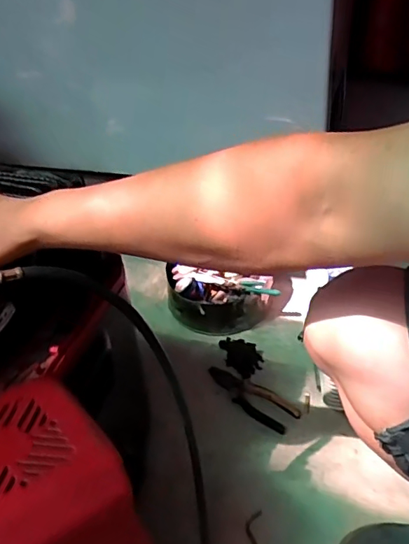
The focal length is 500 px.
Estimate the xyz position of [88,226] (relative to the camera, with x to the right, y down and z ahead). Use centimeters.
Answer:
(-9.0, -3.6, 39.0)

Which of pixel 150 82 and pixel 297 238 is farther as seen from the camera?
pixel 150 82

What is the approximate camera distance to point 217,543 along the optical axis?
2.392 ft

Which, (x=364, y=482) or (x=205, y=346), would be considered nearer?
(x=364, y=482)

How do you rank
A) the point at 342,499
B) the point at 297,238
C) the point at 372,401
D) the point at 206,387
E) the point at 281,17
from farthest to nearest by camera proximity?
the point at 281,17 > the point at 206,387 > the point at 342,499 > the point at 372,401 > the point at 297,238

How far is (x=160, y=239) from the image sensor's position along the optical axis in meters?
0.381

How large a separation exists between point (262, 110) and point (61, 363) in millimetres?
1564

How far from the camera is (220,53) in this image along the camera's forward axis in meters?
1.628

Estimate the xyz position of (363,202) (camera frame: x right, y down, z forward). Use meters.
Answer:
(0.095, -0.042, 0.298)

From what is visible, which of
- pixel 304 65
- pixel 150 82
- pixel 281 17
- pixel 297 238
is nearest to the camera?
pixel 297 238

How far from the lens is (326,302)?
463mm

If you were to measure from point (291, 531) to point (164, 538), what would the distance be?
0.187 meters

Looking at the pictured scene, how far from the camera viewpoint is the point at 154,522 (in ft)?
2.487

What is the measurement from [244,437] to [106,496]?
1.748 ft

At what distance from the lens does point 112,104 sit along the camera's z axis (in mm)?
1885

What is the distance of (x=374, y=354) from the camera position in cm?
41.7

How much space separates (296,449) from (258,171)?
0.659 meters

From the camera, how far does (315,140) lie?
332 mm

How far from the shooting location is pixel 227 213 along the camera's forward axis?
34.1cm

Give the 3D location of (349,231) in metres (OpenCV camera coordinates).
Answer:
(0.091, -0.025, 0.311)

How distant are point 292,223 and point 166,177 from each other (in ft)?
0.338

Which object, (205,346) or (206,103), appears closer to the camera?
(205,346)

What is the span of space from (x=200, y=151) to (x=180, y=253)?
1.787 m
